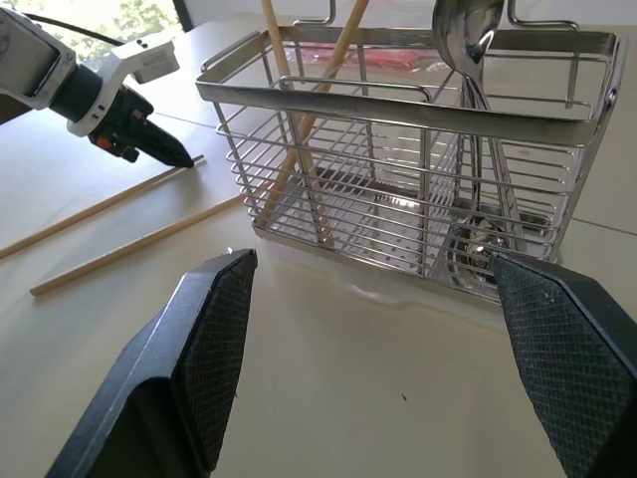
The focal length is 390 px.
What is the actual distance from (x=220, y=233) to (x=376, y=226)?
0.454 feet

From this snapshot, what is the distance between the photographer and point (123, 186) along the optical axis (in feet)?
1.42

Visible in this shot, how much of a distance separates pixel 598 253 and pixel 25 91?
437 mm

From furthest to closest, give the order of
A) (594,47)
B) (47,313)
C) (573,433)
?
1. (47,313)
2. (594,47)
3. (573,433)

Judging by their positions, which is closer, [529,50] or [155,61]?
[529,50]

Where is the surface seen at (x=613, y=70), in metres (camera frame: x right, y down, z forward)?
(0.123, -0.069, 0.158)

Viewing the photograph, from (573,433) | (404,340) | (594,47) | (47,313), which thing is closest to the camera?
(573,433)

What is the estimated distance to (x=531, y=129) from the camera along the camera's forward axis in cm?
14.8

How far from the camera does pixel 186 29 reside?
111.8 cm

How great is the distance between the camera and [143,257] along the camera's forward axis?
0.34 meters

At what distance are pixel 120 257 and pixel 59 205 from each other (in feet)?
0.47

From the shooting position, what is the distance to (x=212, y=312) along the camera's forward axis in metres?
0.07

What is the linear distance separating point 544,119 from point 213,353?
14.3 cm

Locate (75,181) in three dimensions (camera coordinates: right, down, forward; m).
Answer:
(-0.281, -0.069, 0.459)

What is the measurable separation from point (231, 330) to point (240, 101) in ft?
0.53

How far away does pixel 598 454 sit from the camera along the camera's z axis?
61mm

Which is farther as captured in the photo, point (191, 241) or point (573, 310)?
point (191, 241)

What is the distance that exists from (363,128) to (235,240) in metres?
0.17

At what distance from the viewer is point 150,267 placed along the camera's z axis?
333mm

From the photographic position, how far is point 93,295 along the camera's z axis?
321mm

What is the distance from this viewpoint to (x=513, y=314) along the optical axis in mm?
89

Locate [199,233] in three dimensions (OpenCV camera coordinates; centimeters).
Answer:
(-10.2, -0.6, 35.3)
